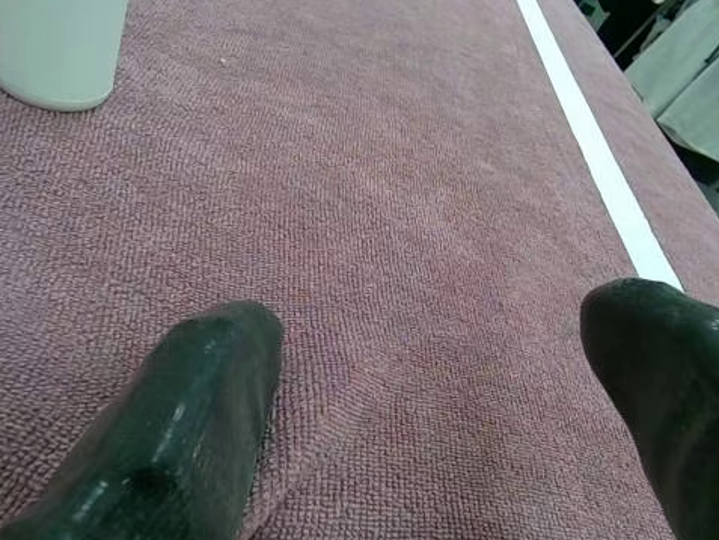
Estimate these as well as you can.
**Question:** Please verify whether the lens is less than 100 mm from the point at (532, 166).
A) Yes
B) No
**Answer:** B) No

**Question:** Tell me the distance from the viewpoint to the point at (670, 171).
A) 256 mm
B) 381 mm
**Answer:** B) 381 mm

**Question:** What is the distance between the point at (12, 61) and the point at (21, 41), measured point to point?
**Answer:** 6 mm

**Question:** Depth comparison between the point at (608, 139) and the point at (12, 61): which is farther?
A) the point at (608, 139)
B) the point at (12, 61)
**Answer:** A) the point at (608, 139)

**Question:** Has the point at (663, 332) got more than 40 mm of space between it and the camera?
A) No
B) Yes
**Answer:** B) Yes

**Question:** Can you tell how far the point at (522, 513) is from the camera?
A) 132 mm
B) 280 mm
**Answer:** A) 132 mm

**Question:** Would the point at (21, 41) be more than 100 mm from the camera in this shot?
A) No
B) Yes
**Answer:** B) Yes

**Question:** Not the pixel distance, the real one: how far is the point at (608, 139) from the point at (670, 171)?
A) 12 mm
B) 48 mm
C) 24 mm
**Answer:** B) 48 mm

